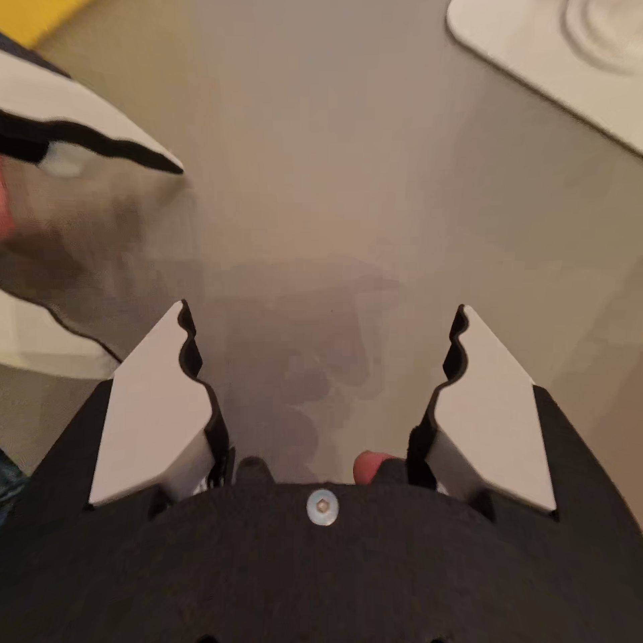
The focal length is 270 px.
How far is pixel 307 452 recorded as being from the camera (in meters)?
0.156

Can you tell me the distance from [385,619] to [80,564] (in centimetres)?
5.0

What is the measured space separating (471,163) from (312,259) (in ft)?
0.436

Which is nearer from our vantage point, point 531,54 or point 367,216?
point 367,216

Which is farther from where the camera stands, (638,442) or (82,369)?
(638,442)

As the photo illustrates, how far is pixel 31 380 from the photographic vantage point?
6.19 inches

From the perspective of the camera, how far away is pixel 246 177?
18.4cm

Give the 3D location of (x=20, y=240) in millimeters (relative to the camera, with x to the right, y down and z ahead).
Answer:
(-191, -51, 171)

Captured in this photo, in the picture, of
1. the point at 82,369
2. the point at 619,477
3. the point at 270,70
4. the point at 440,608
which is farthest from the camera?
the point at 270,70

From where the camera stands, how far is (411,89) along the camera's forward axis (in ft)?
0.652

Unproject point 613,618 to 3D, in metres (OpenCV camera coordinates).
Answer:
(0.044, 0.045, 0.041)

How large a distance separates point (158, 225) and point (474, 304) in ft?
0.691

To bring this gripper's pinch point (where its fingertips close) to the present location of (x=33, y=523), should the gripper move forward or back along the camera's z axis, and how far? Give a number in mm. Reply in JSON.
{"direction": "back", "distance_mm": 102}

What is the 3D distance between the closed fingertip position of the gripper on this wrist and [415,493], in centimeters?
11.3

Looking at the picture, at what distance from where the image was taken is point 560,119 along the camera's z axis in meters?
0.197

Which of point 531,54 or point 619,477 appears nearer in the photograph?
point 619,477

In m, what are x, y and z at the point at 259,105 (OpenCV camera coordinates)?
(-0.045, -0.154, 0.193)

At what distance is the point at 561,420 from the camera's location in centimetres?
7.1

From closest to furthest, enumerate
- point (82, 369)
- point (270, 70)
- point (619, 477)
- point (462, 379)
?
point (462, 379) < point (82, 369) < point (619, 477) < point (270, 70)

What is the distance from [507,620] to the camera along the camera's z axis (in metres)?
0.038

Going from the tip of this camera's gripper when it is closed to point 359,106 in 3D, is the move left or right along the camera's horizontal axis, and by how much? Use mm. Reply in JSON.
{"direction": "right", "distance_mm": 27}

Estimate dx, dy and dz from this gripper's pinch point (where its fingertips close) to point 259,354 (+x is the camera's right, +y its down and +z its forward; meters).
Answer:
(-0.038, 0.035, 0.012)

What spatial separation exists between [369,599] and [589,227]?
0.250 meters

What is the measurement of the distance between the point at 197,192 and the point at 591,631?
22.9cm

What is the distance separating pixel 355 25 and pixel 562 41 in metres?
0.157

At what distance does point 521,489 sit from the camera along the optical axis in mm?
56

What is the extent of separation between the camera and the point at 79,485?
56 millimetres
